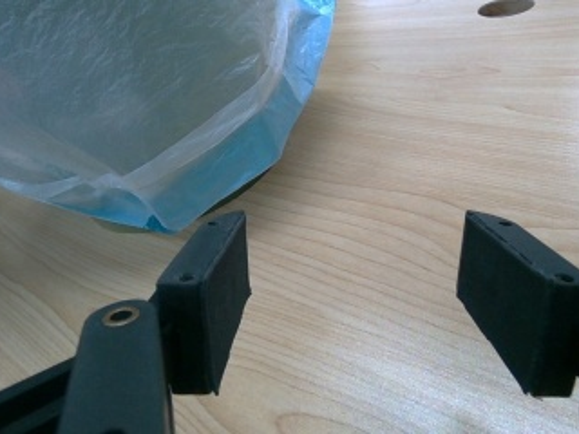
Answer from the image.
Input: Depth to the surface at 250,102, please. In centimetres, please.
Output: About 19 cm
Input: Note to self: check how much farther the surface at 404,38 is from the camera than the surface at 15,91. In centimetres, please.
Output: About 21 cm
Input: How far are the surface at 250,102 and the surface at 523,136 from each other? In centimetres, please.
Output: About 16 cm
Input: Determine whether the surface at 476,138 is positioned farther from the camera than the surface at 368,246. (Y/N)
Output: Y
